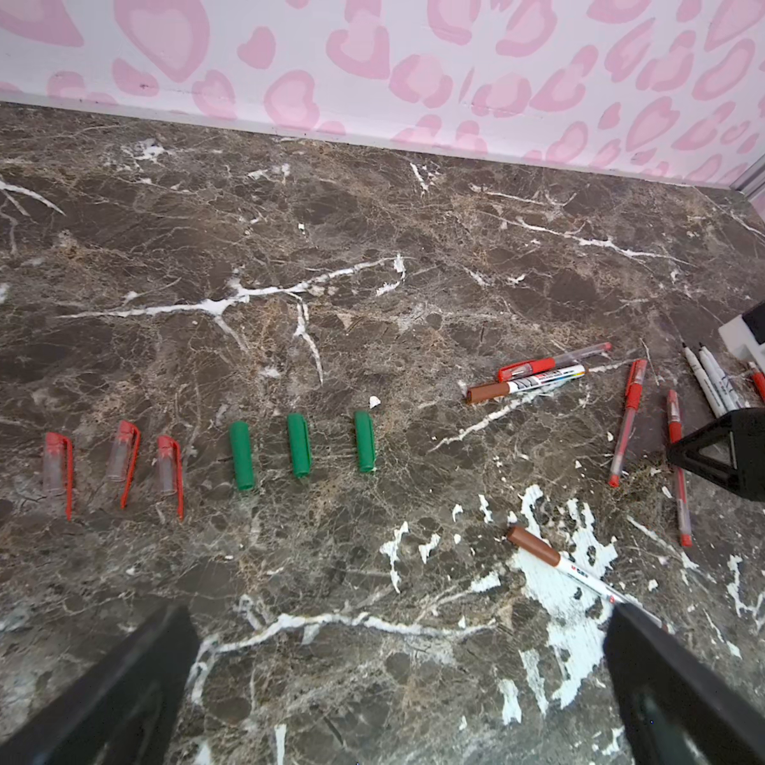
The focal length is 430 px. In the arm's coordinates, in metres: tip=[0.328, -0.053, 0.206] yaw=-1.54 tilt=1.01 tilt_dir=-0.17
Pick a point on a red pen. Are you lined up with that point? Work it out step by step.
Red pen: pixel (634, 389)
Where the gripper would land if lowered straight down: (292, 636)
Error right in the image ≈ 0.316 m
Error up in the image ≈ 0.200 m
Image right, in the arm's axes = (cos(yaw), sin(yaw)) = (cos(-1.54), sin(-1.54)) = (0.031, -1.000)
Image up, in the arm's axes = (-sin(yaw), cos(yaw)) = (1.000, 0.031)
Move = error right * image right + error up * image up = 0.316 * (0.031, -1.000) + 0.200 * (1.000, 0.031) = (0.210, -0.310) m
Goal = tip + move = (0.328, -0.053) + (0.210, -0.310) = (0.538, -0.363) m
Distance to move = sqrt(0.210^2 + (-0.310)^2) = 0.374 m
Lined up (within 0.02 m)? 0.374 >= 0.02, so no
